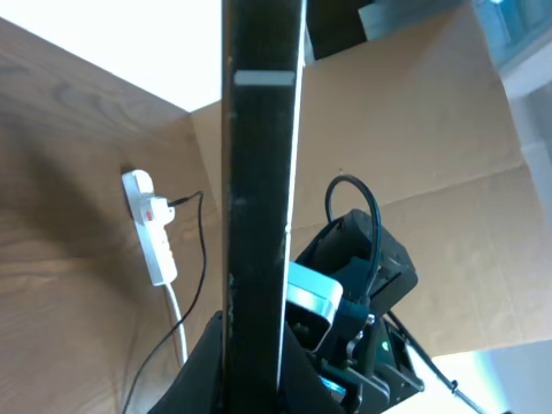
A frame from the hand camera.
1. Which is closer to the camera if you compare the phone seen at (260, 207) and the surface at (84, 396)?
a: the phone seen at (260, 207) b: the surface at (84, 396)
a: the phone seen at (260, 207)
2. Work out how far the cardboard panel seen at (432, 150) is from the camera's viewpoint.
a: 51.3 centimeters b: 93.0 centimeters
b: 93.0 centimeters
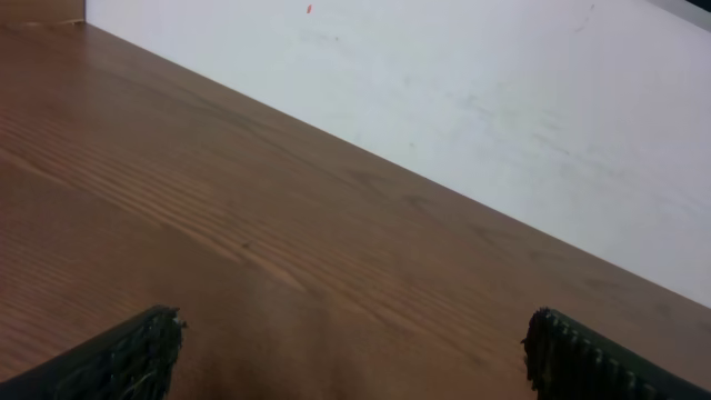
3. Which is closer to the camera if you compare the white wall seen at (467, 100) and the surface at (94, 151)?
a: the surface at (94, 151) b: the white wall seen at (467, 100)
a: the surface at (94, 151)
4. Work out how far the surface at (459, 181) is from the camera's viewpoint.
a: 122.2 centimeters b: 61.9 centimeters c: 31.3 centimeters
b: 61.9 centimeters
